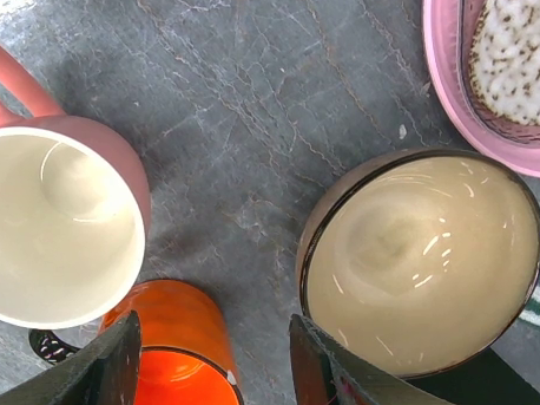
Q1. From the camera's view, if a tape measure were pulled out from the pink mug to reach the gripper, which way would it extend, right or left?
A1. right

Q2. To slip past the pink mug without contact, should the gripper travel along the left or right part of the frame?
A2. right

